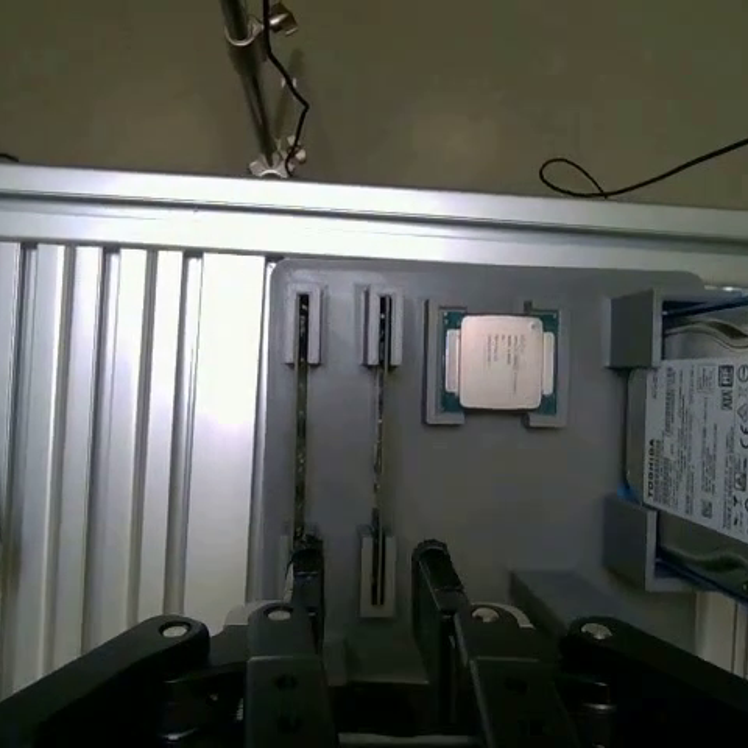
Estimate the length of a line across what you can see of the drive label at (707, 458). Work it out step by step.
Actual span ≈ 6.0 cm
Edge pixels: (706, 526), (709, 359)
Apparent span = √((709 - 706)² + (526 - 359)²) = 167 px
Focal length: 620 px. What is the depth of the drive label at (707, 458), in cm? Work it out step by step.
Distance from the camera = focal length × actual span / apparent span = 620 × 6.0 / 167 = 22.3 cm
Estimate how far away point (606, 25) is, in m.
1.174
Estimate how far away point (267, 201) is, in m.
0.294
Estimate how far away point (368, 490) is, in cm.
28.4
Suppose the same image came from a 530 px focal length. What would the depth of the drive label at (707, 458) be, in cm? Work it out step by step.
Distance from the camera = focal length × actual span / apparent span = 530 × 6.0 / 167 = 19.0 cm
